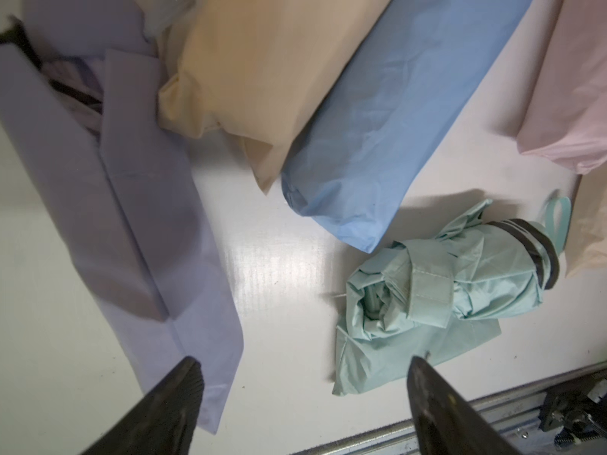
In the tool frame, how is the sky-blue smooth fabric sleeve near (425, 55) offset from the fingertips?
Right 6.0cm; up 10.2cm; forward 8.5cm.
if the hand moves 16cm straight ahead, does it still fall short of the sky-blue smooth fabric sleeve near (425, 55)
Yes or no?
No.
